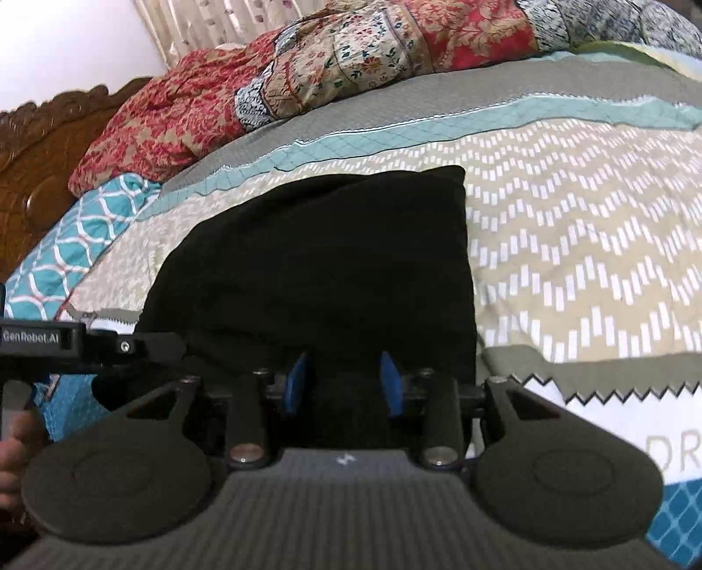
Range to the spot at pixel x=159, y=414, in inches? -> 2.8 in.
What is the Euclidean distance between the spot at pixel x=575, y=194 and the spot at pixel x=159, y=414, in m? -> 0.259 m.
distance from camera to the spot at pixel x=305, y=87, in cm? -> 57.5 cm.
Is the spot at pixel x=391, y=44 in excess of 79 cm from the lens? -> No.
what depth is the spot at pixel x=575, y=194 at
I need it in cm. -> 18.4 cm.
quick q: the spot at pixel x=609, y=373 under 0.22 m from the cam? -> Yes.
